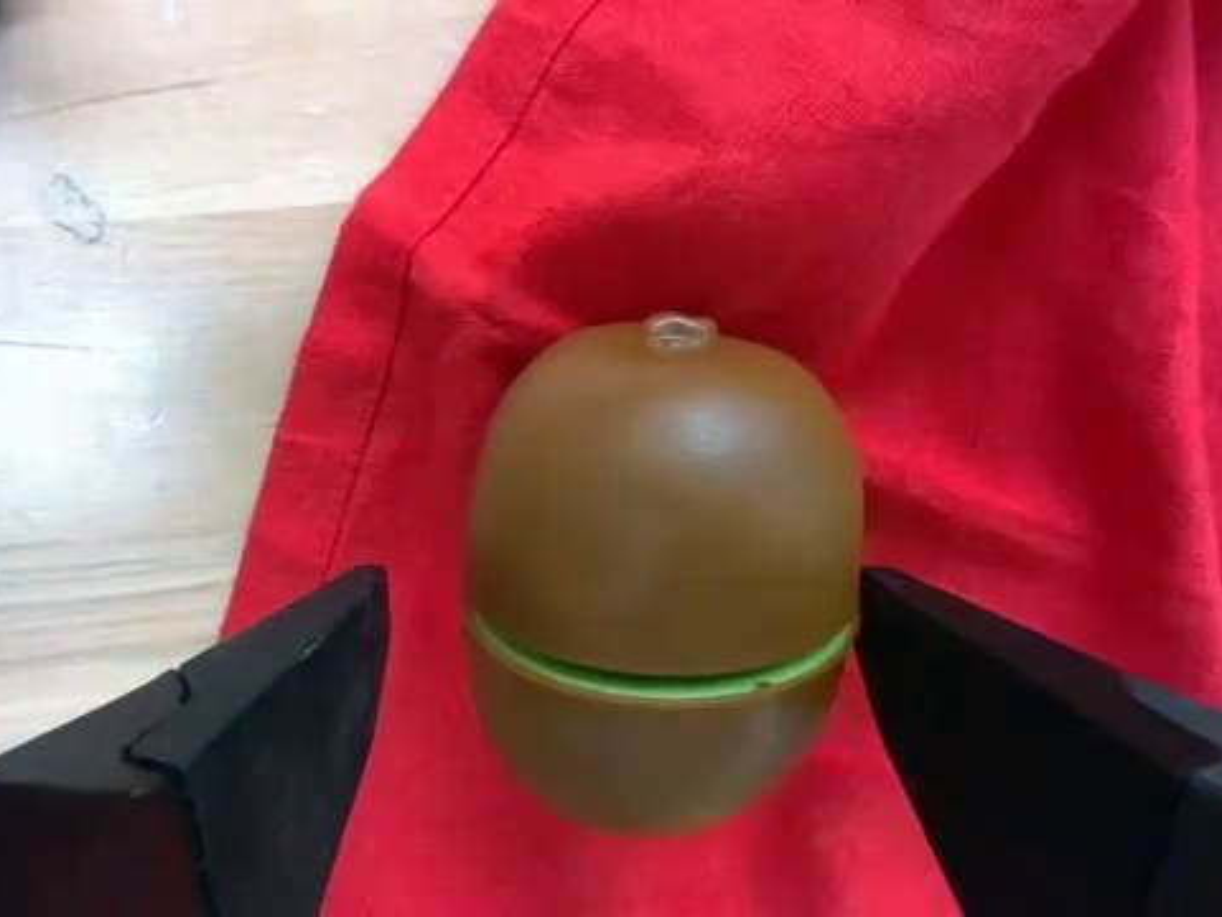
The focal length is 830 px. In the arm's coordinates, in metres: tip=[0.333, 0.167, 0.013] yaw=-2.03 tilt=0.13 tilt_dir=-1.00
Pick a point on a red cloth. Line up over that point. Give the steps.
Red cloth: pixel (1011, 202)
Where the gripper would land: (639, 609)
Gap right in the picture ≈ 0.053 m
Gap up in the picture ≈ 0.053 m
Picture right, in the arm's axes = (cos(yaw), sin(yaw)) = (cos(-2.03), sin(-2.03)) = (-0.443, -0.896)
Picture up, in the arm's axes = (-sin(yaw), cos(yaw)) = (0.896, -0.443)
Move = gap right × picture right + gap up × picture up = 0.053 × (-0.443, -0.896) + 0.053 × (0.896, -0.443) = (0.024, -0.071) m
Goal = tip + move = (0.333, 0.167) + (0.024, -0.071) = (0.357, 0.096) m
Length of the move = √(0.024² + (-0.071)²) = 0.075 m
Already lined up (within 0.02 m)? 0.075 ≥ 0.02, so no
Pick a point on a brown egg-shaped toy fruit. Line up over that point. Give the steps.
Brown egg-shaped toy fruit: pixel (668, 492)
Where the gripper would land: (639, 609)
Gap right in the picture ≈ 0.000 m
Gap up in the picture ≈ 0.021 m
Picture right, in the arm's axes = (cos(yaw), sin(yaw)) = (cos(-2.03), sin(-2.03)) = (-0.443, -0.896)
Picture up, in the arm's axes = (-sin(yaw), cos(yaw)) = (0.896, -0.443)
Move = gap right × picture right + gap up × picture up = 0.000 × (-0.443, -0.896) + 0.021 × (0.896, -0.443) = (0.019, -0.009) m
Goal = tip + move = (0.333, 0.167) + (0.019, -0.009) = (0.352, 0.158) m
Length of the move = √(0.019² + (-0.009)²) = 0.021 m
Already lined up (within 0.02 m)? 0.021 ≥ 0.02, so no
